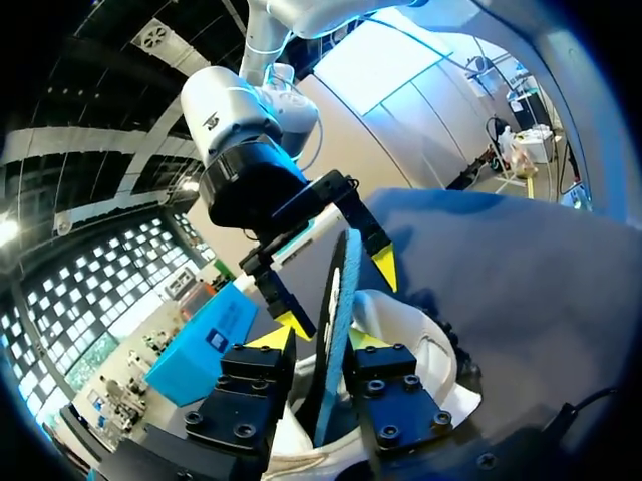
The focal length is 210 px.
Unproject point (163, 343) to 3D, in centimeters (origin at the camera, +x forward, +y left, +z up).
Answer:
(572.1, 586.9, -367.3)

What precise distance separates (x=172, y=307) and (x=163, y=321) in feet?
2.297

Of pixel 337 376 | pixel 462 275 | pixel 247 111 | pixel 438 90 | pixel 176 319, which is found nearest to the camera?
pixel 337 376

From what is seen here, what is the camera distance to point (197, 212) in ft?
7.743

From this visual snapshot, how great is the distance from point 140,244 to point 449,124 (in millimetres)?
9365

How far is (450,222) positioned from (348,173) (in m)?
1.799

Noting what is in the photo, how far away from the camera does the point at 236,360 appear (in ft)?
0.235

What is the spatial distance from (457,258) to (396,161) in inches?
77.64

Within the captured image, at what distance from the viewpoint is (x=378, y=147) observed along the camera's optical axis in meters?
1.850

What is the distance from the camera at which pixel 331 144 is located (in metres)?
1.891

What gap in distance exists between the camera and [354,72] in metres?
1.322

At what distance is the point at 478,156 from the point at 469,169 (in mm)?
266

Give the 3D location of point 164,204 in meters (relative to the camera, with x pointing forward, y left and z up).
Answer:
(6.581, 6.089, 1.591)

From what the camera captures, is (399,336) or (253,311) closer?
(399,336)

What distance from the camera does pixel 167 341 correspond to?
19.217ft

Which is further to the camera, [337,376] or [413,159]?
[413,159]

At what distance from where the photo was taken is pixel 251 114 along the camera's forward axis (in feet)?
0.577

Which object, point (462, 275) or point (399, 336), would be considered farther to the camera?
point (462, 275)

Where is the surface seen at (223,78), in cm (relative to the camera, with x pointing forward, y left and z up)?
(18.6, 12.2, 21.3)

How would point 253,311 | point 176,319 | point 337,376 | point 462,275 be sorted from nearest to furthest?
point 337,376 < point 462,275 < point 253,311 < point 176,319

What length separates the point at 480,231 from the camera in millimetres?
231

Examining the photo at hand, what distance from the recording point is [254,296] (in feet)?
2.971

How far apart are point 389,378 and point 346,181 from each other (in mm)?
145
